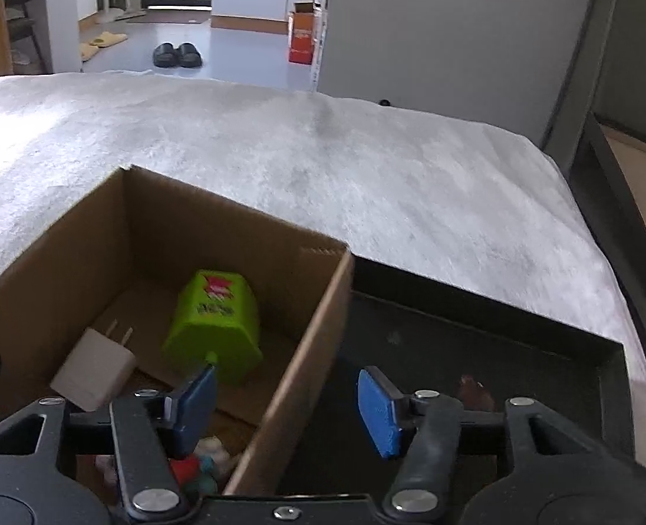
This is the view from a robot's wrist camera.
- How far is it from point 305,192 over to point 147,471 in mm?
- Roughly 402 mm
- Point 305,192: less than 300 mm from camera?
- Nope
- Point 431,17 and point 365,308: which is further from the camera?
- Point 431,17
